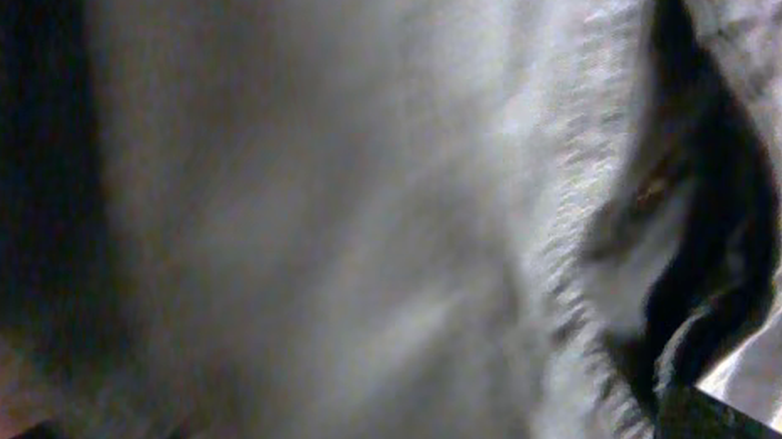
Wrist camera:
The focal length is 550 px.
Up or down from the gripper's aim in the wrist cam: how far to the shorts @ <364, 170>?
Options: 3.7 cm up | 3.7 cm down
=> 3.7 cm up
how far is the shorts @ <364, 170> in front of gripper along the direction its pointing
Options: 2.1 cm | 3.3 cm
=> 2.1 cm
